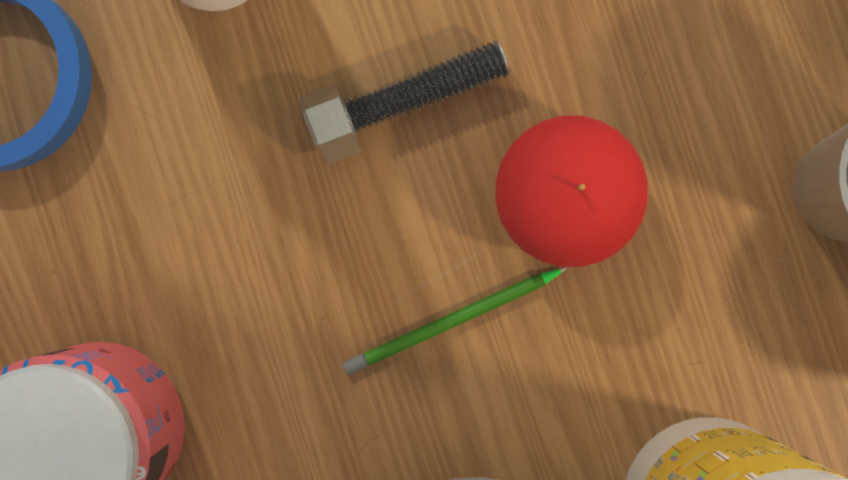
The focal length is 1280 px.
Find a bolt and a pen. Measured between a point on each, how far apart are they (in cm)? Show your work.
Bolt: pixel (344, 118), depth ≈ 61.7 cm
Pen: pixel (449, 321), depth ≈ 64.1 cm
Gap in the image plane ≈ 11.2 cm
Depth gap = 64.1 − 61.7 = 2.4 cm
Total distance = √(gap in the image plane² + depth gap²) = √(11.2² + 2.4²) = 11.5 cm
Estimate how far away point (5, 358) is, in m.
0.65
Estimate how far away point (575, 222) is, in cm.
58.4
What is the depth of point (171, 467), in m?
0.63
